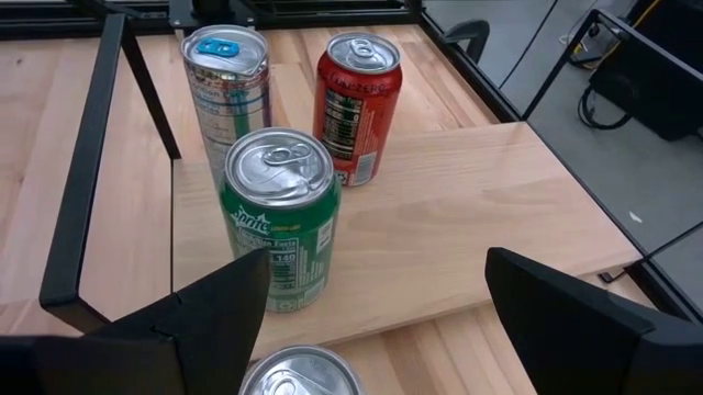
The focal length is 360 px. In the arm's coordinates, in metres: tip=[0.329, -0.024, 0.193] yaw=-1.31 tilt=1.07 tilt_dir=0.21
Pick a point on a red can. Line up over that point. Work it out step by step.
Red can: at (357, 105)
Spot straight below the gripper: below the picture
Gap right in the picture ≈ 0.000 m
Gap up in the picture ≈ 0.160 m
Picture right, in the arm's axes = (cos(yaw), sin(yaw)) = (cos(-1.31), sin(-1.31)) = (0.258, -0.966)
Picture up, in the arm's axes = (-sin(yaw), cos(yaw)) = (0.966, 0.258)
Move = gap right · picture right + gap up · picture up = 0.000 · (0.258, -0.966) + 0.160 · (0.966, 0.258) = (0.155, 0.041) m
New position = tip + move = (0.329, -0.024) + (0.155, 0.041) = (0.484, 0.017) m
Length of the move = √(0.155² + 0.041²) = 0.160 m
Lined up before moving (within 0.02 m)? 0.160 ≥ 0.02, so no
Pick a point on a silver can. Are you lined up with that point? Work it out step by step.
Silver can: at (227, 97)
Spot straight below the gripper: below the picture
Gap right in the picture ≈ -0.083 m
Gap up in the picture ≈ 0.137 m
Picture right, in the arm's axes = (cos(yaw), sin(yaw)) = (cos(-1.31), sin(-1.31)) = (0.258, -0.966)
Picture up, in the arm's axes = (-sin(yaw), cos(yaw)) = (0.966, 0.258)
Move = gap right · picture right + gap up · picture up = -0.083 · (0.258, -0.966) + 0.137 · (0.966, 0.258) = (0.111, 0.116) m
New position = tip + move = (0.329, -0.024) + (0.111, 0.116) = (0.440, 0.092) m
Length of the move = √(0.111² + 0.116²) = 0.161 m
Lined up (within 0.02 m)? 0.161 ≥ 0.02, so no
